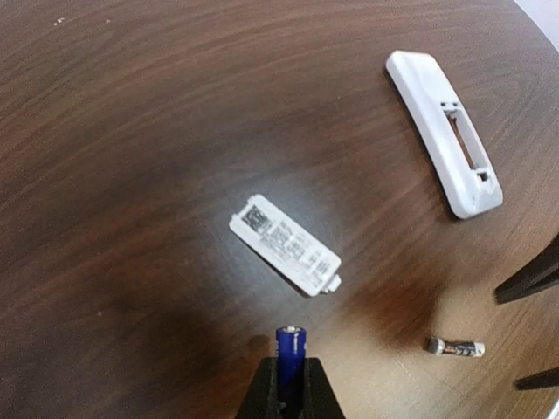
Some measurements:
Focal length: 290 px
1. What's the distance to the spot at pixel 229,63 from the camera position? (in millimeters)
174 millimeters
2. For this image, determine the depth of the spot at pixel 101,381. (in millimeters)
113 millimeters
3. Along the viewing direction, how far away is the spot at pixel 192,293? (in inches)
5.3 inches
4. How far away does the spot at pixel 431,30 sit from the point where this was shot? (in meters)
0.233 meters
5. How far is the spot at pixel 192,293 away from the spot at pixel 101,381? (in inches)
2.8 inches
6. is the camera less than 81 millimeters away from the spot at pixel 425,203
Nope
